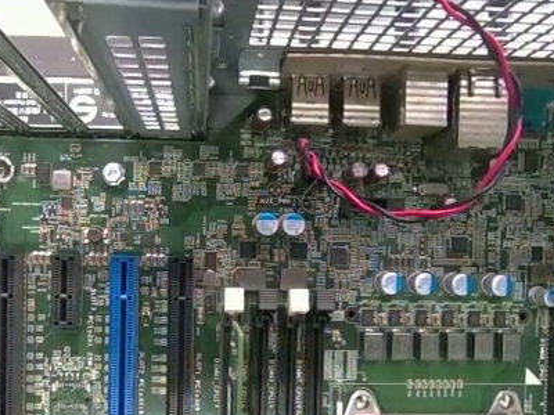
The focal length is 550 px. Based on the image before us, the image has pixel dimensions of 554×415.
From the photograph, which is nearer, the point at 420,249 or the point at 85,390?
the point at 85,390

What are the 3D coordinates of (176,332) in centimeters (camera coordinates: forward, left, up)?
(19.3, 3.7, -4.6)

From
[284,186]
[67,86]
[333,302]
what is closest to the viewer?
[67,86]

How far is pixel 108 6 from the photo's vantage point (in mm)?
94

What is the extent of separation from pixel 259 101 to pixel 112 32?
0.103m

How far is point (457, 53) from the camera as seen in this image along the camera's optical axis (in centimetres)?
17.9

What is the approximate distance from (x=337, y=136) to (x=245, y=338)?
83 mm

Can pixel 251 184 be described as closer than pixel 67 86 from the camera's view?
No

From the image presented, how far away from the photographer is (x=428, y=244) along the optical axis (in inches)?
8.37

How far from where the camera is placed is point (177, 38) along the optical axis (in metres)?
0.108

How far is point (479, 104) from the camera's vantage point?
188 mm

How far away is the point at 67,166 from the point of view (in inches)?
7.71

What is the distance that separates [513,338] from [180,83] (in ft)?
0.510

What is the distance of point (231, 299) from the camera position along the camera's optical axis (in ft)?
0.594

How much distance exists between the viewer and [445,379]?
209mm

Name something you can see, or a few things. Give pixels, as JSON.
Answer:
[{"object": "red cable", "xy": [504, 71]}]

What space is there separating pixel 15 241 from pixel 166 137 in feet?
0.220

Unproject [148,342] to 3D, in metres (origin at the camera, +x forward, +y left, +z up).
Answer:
(0.194, 0.047, -0.050)
